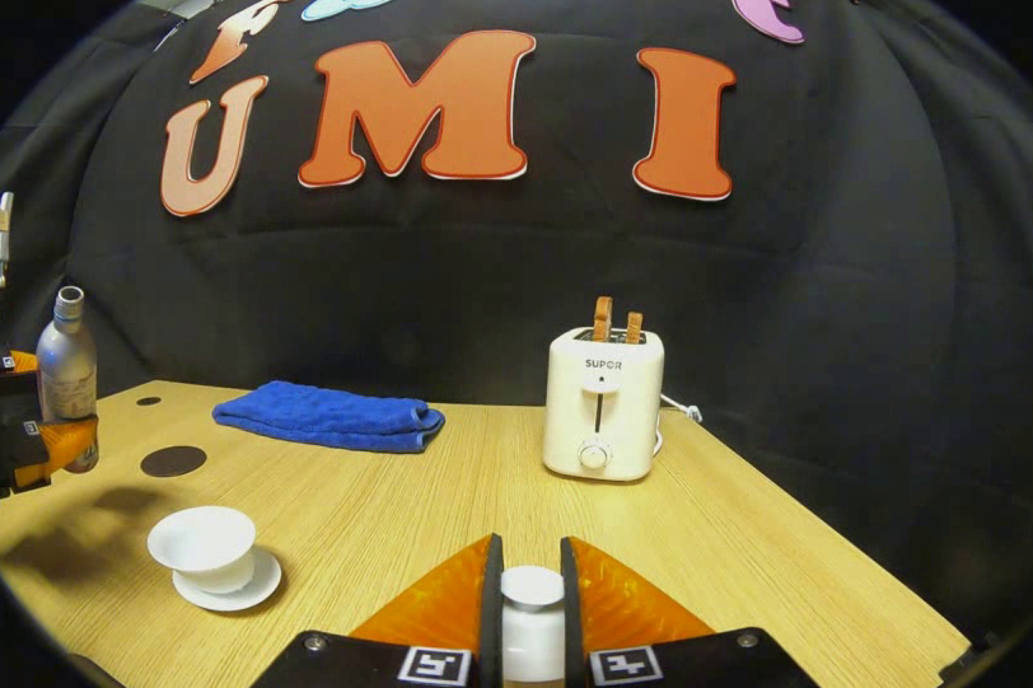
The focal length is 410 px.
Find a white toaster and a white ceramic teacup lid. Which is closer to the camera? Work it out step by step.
White toaster: at (604, 380), depth ≈ 40.3 cm
White ceramic teacup lid: at (531, 584), depth ≈ 11.2 cm
Depths: 11.2 < 40.3
Closer: white ceramic teacup lid
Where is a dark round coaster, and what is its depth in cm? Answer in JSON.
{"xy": [186, 457], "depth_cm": 37.5}
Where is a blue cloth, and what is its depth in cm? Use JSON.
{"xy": [294, 412], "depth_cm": 52.9}
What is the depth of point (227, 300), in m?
0.60
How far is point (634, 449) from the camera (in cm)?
41.7
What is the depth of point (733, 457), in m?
0.49
